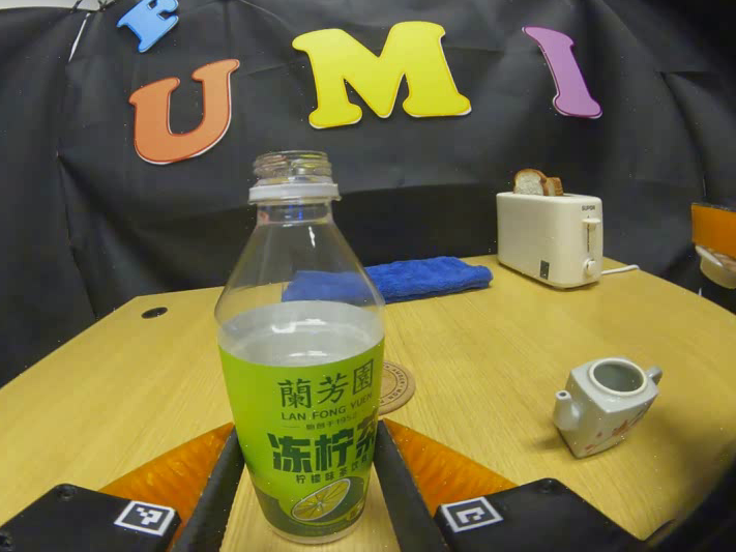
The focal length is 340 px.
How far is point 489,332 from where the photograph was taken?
35.1cm

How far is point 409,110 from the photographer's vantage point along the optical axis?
0.60m

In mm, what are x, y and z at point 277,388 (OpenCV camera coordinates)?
(-27, 39, 93)

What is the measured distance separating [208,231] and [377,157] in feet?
1.28

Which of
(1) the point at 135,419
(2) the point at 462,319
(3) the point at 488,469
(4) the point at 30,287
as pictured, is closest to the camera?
(3) the point at 488,469

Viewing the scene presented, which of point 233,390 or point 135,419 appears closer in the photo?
point 233,390

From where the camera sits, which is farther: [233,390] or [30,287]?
[30,287]

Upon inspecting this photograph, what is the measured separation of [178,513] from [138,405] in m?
0.26

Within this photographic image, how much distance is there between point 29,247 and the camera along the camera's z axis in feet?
1.53

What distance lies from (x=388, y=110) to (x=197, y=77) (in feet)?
1.43

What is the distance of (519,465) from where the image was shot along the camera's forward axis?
0.16m

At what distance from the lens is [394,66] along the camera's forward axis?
57.7 centimetres

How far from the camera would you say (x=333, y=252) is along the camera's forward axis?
10.7cm

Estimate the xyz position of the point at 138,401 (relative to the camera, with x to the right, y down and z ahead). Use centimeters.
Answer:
(-22.2, 14.1, 24.6)

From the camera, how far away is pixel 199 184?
0.60 meters

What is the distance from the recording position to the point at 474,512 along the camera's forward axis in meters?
0.06

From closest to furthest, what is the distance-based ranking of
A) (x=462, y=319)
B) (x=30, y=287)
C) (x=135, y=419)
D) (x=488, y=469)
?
(x=488, y=469)
(x=135, y=419)
(x=462, y=319)
(x=30, y=287)

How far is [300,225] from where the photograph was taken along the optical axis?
10.4cm

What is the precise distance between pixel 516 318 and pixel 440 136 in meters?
0.45

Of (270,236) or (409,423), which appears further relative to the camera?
(409,423)

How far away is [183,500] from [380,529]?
0.397 feet

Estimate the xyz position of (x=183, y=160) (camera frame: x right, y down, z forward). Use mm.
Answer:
(-378, -292, 588)
